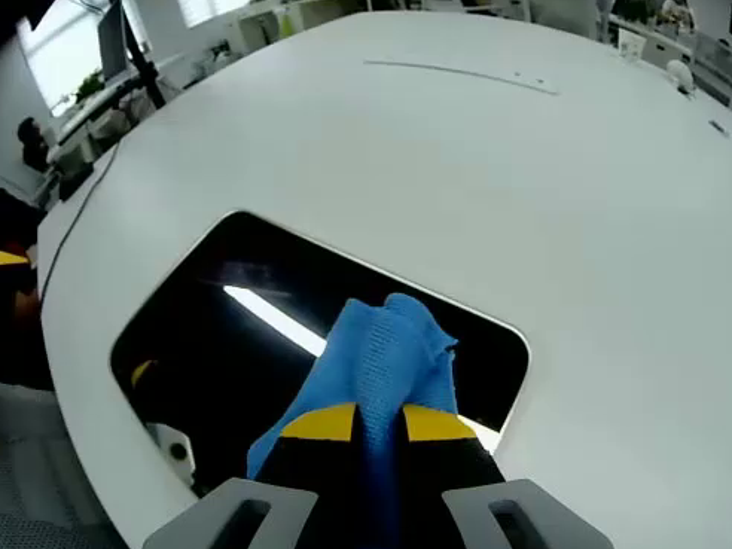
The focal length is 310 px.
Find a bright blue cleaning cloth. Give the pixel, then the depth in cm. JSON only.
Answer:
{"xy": [381, 363], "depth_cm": 11.2}

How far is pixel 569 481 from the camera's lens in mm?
96

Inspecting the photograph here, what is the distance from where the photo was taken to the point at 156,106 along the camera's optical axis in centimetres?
70.9

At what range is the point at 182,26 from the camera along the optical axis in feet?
9.19

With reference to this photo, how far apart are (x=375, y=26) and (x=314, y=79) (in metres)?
0.45

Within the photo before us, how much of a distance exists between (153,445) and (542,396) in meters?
0.21

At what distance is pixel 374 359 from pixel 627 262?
6.90 inches

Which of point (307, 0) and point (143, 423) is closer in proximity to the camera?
point (143, 423)

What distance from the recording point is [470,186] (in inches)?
8.27

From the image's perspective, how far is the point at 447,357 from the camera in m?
0.12

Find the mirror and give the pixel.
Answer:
(212, 348)

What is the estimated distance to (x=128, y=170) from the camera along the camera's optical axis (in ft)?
1.18

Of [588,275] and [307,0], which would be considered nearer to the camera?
[588,275]

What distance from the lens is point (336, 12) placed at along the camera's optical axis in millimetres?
2864

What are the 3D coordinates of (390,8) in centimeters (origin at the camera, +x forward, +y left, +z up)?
(285.4, -31.6, 329.6)

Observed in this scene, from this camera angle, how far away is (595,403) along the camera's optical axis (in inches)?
4.46

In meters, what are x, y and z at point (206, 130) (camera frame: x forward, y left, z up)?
(0.364, 0.223, 0.200)

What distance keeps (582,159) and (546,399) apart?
211 millimetres

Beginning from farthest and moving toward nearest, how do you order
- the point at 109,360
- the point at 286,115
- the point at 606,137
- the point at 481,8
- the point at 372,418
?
the point at 481,8 > the point at 286,115 > the point at 606,137 > the point at 109,360 > the point at 372,418
